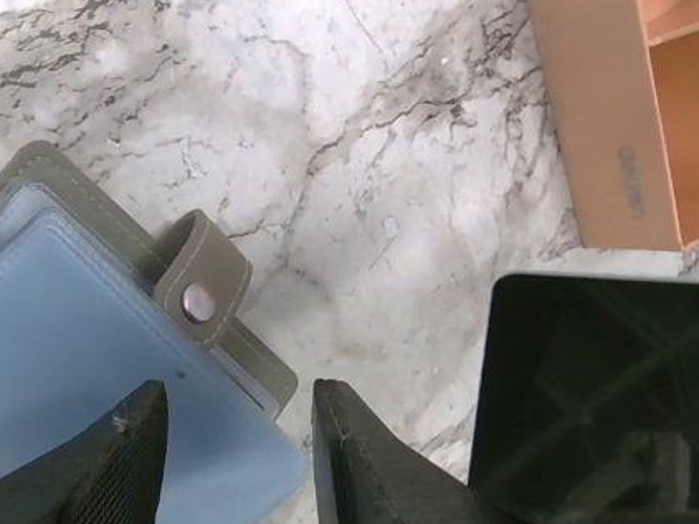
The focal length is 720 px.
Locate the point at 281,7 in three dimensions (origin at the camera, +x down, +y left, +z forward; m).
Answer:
(-0.075, 0.021, 0.216)

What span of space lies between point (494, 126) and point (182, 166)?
13.6 centimetres

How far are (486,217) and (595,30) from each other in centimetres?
7.7

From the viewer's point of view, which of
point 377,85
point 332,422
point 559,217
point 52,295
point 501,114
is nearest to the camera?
point 332,422

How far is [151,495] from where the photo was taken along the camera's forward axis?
12.3 centimetres

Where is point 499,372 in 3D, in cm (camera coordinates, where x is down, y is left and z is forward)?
(1.4, -1.9, 9.4)

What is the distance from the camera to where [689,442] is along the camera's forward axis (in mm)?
98

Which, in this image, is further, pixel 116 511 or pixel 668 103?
pixel 668 103

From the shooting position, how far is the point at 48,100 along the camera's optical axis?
0.561 ft

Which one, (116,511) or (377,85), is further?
(377,85)

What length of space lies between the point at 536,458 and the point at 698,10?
24.3cm

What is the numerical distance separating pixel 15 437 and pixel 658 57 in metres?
0.29

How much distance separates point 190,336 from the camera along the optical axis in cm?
16.7

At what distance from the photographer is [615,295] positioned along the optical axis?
0.280 feet

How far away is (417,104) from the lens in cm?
25.5

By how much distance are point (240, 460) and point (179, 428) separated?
0.02 meters

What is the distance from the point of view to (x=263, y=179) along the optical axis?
0.21m

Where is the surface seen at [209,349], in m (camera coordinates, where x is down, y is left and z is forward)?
(0.022, 0.035, 0.172)

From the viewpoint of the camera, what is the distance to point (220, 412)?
171 millimetres

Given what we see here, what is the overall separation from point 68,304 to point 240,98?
8.5cm

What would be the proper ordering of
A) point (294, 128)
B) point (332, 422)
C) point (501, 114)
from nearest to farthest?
point (332, 422), point (294, 128), point (501, 114)

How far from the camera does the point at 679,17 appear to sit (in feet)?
0.94

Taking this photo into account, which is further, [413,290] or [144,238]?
[413,290]
